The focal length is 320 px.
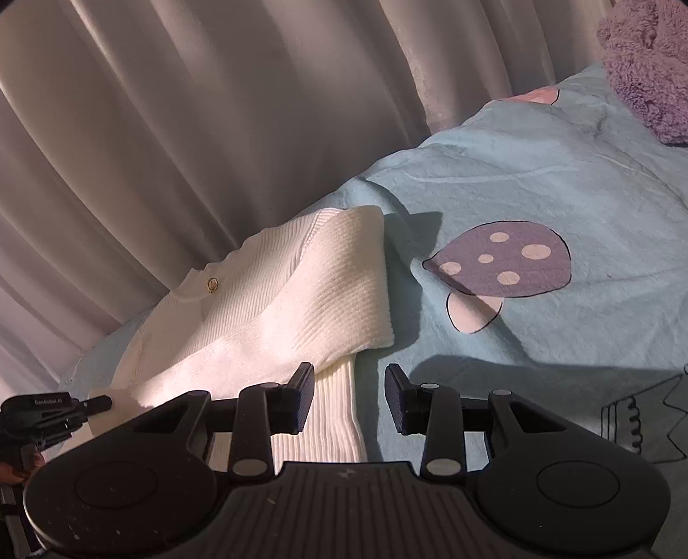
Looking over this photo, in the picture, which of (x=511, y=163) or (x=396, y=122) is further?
(x=396, y=122)

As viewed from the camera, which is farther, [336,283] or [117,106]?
[117,106]

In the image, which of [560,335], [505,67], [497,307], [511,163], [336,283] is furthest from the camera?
[505,67]

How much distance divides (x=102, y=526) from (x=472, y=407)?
9.3 cm

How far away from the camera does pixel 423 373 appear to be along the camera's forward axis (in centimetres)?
18.2

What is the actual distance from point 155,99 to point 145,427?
45.1 centimetres

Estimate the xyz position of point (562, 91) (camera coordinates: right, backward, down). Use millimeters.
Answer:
(272, -302, -241)

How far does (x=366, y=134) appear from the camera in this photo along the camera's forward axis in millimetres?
453

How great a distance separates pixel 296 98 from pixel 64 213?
0.42 meters

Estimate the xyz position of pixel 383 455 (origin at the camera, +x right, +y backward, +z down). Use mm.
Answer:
(20, -155, 90)

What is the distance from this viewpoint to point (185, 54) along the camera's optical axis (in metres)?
0.32

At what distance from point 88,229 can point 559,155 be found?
0.64 metres

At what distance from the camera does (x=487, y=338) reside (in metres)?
0.17

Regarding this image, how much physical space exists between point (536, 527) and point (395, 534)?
0.02m

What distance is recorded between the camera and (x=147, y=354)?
0.36 meters

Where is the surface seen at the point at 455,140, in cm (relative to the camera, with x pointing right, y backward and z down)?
(12.2, -33.0, -15.4)

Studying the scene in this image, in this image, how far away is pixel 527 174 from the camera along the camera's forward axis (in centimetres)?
24.2

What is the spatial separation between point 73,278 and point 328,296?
0.57 metres

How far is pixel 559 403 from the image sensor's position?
125 millimetres

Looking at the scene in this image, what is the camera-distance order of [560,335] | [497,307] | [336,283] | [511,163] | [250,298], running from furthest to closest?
[250,298], [511,163], [336,283], [497,307], [560,335]

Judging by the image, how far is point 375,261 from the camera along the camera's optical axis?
0.23 metres

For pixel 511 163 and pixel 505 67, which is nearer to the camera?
pixel 511 163

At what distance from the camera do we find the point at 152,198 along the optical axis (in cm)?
45.0
